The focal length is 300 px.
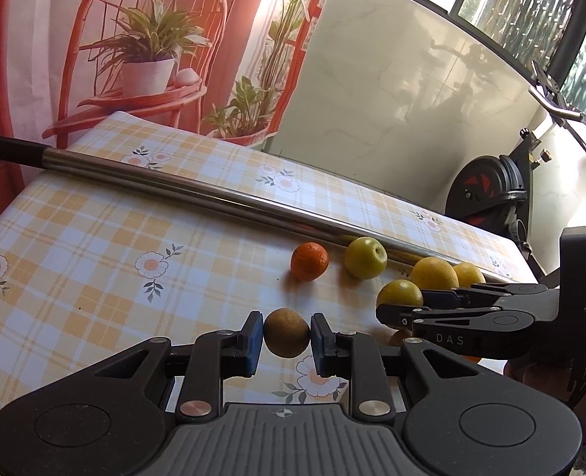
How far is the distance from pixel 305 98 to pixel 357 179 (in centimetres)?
52.0

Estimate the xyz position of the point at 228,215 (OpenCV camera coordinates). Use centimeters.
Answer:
(-7.2, -2.6, 33.6)

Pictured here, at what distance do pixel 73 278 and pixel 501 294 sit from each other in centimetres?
37.5

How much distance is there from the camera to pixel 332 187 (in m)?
0.470

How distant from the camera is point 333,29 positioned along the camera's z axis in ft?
3.499

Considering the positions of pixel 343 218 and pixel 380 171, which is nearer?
pixel 343 218

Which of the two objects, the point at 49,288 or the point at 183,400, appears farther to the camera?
the point at 49,288

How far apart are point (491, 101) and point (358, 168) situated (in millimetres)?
850

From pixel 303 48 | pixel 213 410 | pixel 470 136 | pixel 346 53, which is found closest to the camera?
pixel 213 410

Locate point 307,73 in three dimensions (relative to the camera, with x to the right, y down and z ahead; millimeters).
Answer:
(68, -723, 1192)

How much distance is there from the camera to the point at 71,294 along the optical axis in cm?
20.5

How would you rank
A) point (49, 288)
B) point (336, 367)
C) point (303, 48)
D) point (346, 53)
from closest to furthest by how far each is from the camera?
point (336, 367) → point (49, 288) → point (303, 48) → point (346, 53)

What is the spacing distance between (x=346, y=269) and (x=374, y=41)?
122.0 cm

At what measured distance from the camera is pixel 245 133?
1037 millimetres

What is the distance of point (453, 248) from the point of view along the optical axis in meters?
0.466

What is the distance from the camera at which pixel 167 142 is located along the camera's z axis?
1.362 feet

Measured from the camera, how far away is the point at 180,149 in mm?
412

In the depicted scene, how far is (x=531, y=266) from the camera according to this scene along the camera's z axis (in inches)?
33.67

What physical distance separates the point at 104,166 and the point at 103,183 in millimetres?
21

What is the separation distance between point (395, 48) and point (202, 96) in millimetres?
922

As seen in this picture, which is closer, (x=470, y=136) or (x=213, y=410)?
(x=213, y=410)

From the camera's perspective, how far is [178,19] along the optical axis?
49.7 centimetres

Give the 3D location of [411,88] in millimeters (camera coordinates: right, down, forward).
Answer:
(561, -712, 1237)
